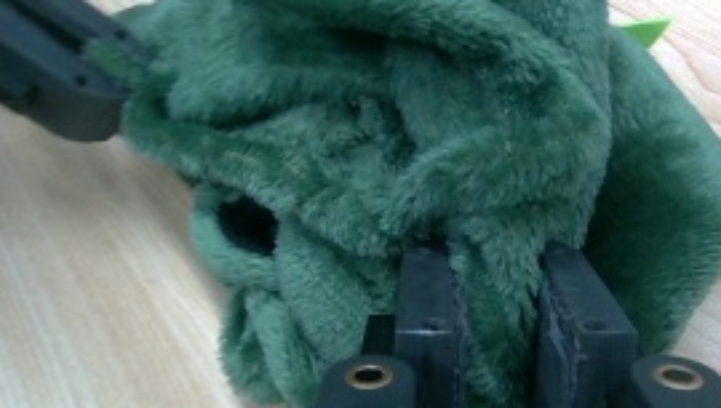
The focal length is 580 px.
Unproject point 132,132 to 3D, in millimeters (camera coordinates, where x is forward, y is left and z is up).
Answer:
(139, 51, 16)

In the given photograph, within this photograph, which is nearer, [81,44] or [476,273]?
[476,273]

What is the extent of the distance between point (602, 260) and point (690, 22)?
0.412 ft

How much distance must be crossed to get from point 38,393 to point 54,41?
8.8 centimetres

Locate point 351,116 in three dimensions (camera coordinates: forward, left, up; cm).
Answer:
(10.8, 0.1, 1.6)

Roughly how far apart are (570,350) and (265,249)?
66mm

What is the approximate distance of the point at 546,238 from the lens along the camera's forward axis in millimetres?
90

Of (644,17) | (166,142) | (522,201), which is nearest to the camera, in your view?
(522,201)

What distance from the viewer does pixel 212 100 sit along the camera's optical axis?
0.392ft

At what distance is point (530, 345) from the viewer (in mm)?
84

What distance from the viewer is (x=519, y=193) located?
0.086 meters

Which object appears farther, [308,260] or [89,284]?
[89,284]

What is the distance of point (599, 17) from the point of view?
0.296 feet

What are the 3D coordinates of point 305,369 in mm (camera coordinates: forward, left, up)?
(99, 9, -28)

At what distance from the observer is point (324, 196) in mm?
99

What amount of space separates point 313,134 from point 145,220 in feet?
0.307

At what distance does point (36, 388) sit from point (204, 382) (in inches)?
1.77

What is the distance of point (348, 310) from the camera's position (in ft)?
0.312

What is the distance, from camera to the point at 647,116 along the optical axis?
0.314 feet

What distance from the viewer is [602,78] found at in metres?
0.090

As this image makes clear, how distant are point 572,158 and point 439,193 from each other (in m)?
0.021

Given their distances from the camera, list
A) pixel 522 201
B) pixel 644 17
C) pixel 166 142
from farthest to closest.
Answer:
pixel 644 17
pixel 166 142
pixel 522 201
